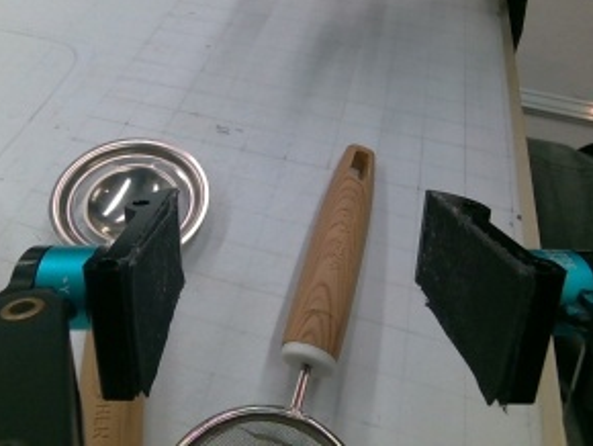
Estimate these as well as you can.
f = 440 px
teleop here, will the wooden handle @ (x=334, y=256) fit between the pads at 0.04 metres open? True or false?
true
